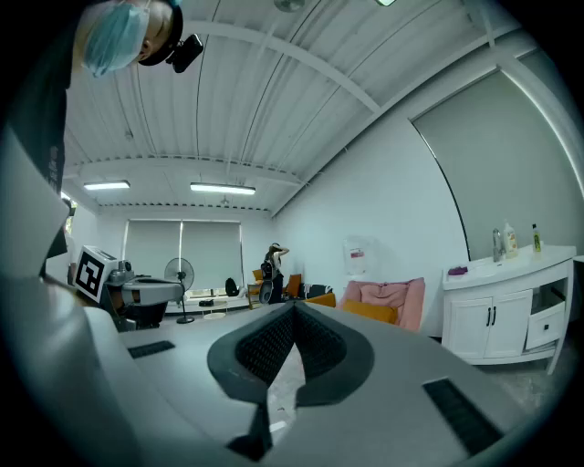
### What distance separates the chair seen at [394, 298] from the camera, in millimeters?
763 mm

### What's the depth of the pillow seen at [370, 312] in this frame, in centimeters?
78.7 cm

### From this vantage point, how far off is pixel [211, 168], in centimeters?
203.8 cm

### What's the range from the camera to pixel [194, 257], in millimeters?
3254 mm

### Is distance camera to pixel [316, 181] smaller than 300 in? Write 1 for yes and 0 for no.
1

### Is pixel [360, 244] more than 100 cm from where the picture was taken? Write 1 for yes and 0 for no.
1

